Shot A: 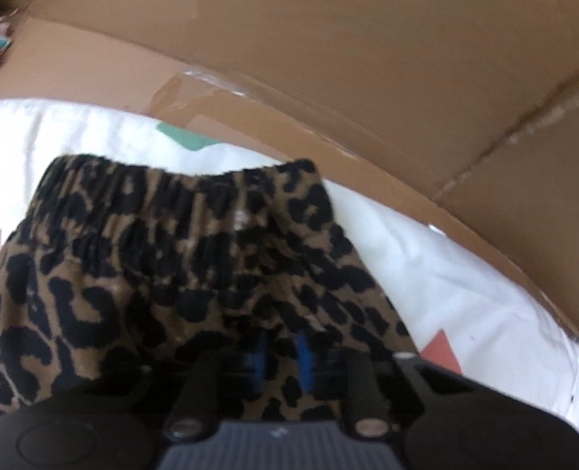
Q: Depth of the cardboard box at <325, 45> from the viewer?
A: roughly 0.162 m
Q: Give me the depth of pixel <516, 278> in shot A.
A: roughly 0.206 m
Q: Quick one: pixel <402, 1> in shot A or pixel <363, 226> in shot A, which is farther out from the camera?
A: pixel <363, 226> in shot A
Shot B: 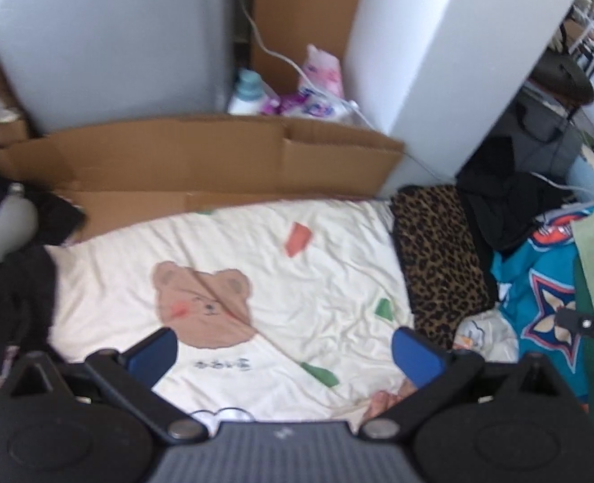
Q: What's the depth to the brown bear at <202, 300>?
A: roughly 0.672 m
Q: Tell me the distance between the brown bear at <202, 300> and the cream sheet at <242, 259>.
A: roughly 0.128 m
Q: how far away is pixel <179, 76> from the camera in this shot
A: roughly 0.568 m
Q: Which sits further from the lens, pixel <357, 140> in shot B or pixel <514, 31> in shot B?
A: pixel <357, 140> in shot B
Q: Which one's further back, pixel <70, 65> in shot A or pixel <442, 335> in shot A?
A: pixel <70, 65> in shot A
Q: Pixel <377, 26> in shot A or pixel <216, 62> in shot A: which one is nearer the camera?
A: pixel <377, 26> in shot A
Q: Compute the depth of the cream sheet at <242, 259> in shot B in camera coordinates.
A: roughly 0.729 m
